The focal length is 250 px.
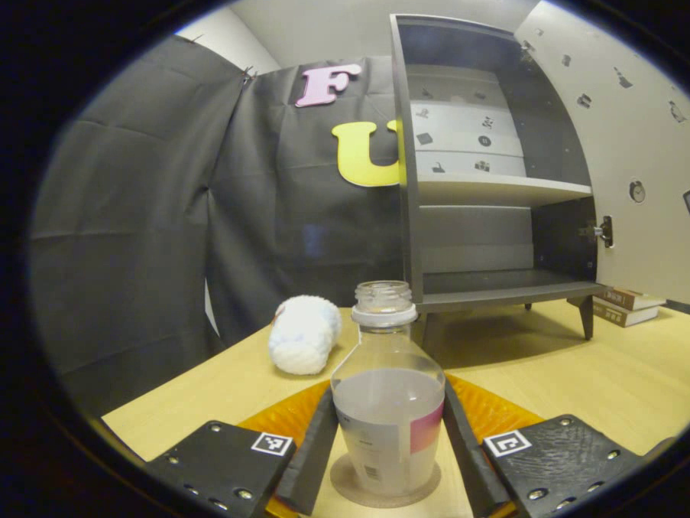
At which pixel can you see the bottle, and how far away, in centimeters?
[389, 399], 8.0 centimeters

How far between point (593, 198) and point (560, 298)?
0.11 m

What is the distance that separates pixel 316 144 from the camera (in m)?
0.39

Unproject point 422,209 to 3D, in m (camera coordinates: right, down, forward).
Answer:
(0.089, -0.068, 0.272)

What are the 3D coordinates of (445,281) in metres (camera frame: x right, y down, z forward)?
(0.099, 0.025, 0.228)

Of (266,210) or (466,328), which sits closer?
(466,328)

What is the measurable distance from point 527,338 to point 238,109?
703mm

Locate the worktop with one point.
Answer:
(636, 382)

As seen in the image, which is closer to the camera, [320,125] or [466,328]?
[466,328]

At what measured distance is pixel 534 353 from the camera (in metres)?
0.16

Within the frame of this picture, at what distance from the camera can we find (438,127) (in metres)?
0.27

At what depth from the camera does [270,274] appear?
15.94 inches

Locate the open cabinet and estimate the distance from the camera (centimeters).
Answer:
[490,193], 18.1 centimeters

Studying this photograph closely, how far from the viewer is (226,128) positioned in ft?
1.39

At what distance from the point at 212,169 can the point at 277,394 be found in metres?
0.46

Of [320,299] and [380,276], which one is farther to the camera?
[380,276]

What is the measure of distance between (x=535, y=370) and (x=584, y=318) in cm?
7.8

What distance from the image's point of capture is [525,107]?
196 mm

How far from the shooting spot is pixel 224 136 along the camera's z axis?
0.43m

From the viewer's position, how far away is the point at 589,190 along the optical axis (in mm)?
123
